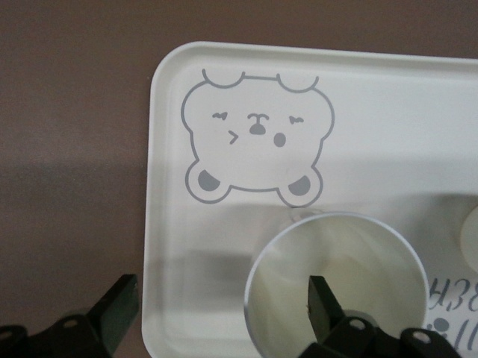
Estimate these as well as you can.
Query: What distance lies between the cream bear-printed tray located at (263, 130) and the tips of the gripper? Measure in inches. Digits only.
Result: 4.2
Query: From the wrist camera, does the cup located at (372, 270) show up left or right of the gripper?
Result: right
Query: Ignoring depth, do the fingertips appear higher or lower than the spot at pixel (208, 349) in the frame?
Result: higher
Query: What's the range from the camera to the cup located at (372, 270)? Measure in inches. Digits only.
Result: 6.6
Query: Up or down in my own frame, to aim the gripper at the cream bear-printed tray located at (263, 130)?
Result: up
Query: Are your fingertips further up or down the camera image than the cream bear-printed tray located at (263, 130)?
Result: down
